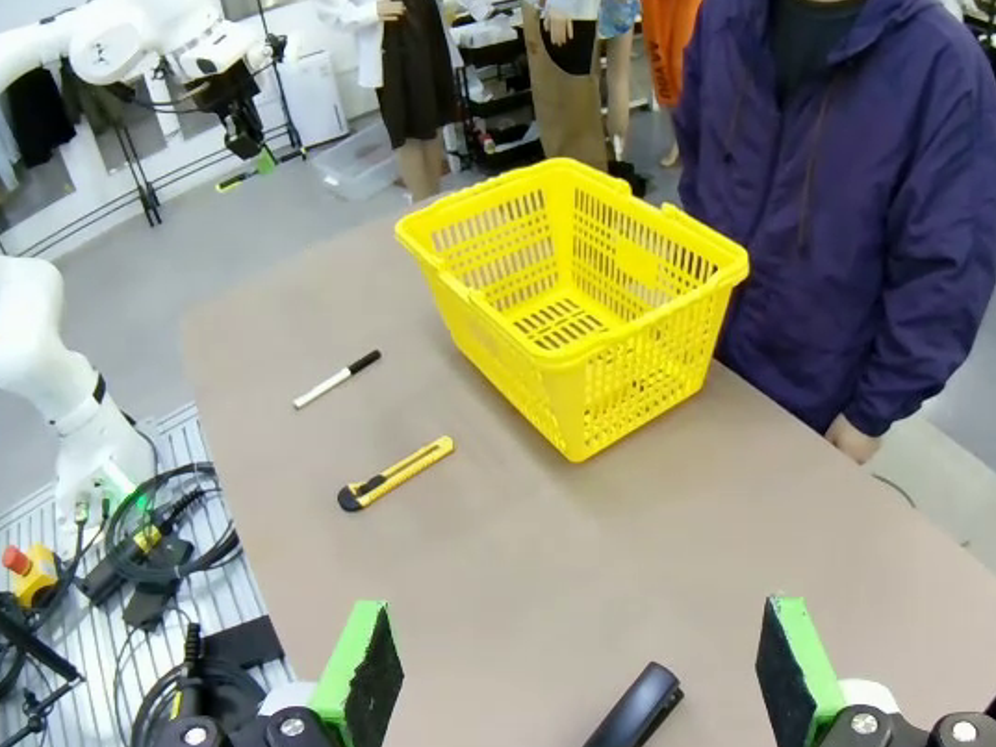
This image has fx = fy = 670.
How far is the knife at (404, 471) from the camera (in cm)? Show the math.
Physical size ≈ 14.4 cm
Edge pixels: (340, 505), (453, 446)
Apparent size = √((453 − 340)² + (505 − 446)²) = 127 px
Distance from the camera = focal length × physical size / apparent size = 670 × 14.4 / 127 = 76.0 cm
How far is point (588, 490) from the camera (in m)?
0.701
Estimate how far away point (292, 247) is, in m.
2.981
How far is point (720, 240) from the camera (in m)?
0.673
